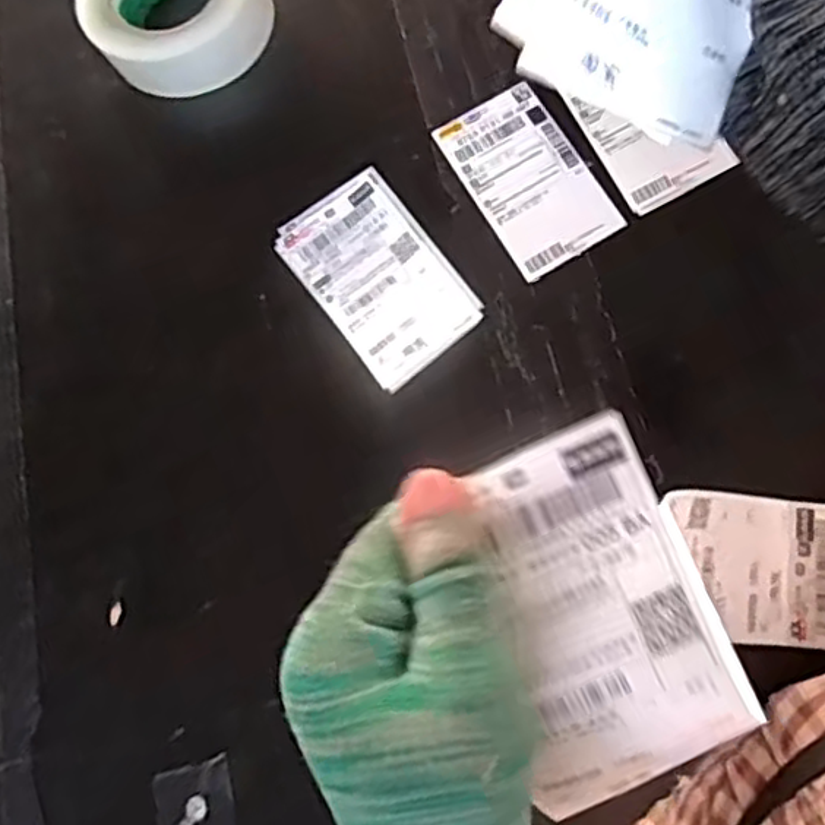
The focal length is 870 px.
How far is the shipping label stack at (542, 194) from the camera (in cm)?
61.8
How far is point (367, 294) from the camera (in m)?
0.592
